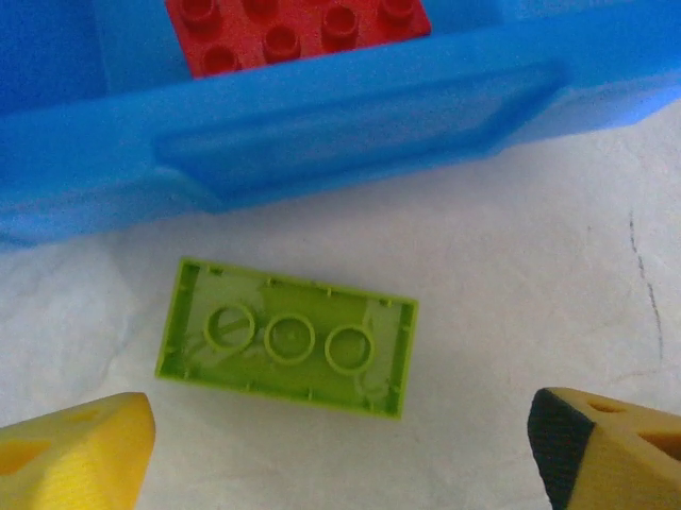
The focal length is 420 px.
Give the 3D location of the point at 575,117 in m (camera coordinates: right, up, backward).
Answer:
(0.053, 0.031, -0.092)

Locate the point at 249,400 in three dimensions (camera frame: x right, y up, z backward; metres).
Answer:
(-0.024, -0.041, -0.119)

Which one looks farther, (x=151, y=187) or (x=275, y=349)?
(x=275, y=349)

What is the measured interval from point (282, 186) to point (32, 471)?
2.71 inches

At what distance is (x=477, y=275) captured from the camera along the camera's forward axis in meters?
0.126

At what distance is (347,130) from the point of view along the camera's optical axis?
0.257 feet

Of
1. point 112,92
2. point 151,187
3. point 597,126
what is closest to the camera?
point 151,187

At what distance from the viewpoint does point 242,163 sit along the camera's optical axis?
0.265 ft

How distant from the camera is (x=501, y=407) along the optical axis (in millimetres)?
122

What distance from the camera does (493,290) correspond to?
126 mm

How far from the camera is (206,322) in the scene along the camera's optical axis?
108 mm

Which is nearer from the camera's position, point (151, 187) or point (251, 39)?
point (151, 187)

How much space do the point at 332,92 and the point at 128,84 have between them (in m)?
0.085

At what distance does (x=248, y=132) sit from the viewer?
0.072 metres

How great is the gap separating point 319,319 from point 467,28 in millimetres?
103

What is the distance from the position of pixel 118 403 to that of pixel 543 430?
88 mm

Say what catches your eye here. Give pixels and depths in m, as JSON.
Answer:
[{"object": "red studded brick", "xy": [310, 26], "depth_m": 0.110}, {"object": "lime-green studded plastic brick", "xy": [288, 338], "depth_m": 0.112}, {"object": "pale marbled tabletop", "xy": [479, 267], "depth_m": 0.126}, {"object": "bright blue three-compartment plastic tray", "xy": [351, 128], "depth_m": 0.078}]

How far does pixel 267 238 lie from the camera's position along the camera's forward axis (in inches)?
4.89
